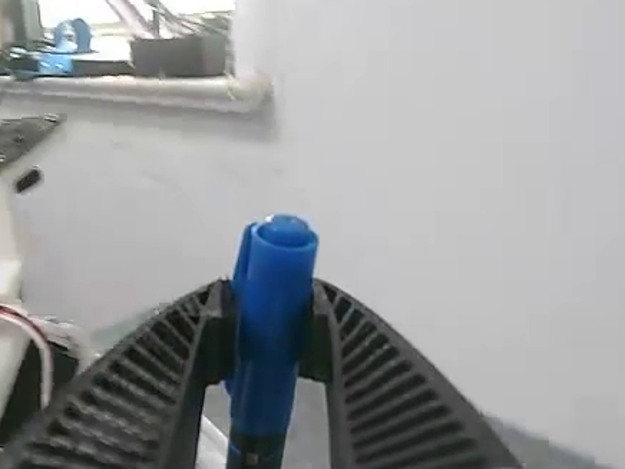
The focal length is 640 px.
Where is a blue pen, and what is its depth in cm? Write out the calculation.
Location: (273, 276)
Opposite edges: (235, 359), (297, 367)
Size in the image = √((297 − 235)² + (367 − 359)²) = 63 px
True size ≈ 1.2 cm
Depth = focal length × true size ÷ size in the image = 640 × 1.2 ÷ 63 = 12.2 cm
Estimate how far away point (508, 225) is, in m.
0.566
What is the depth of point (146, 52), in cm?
96.6
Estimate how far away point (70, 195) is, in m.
1.213
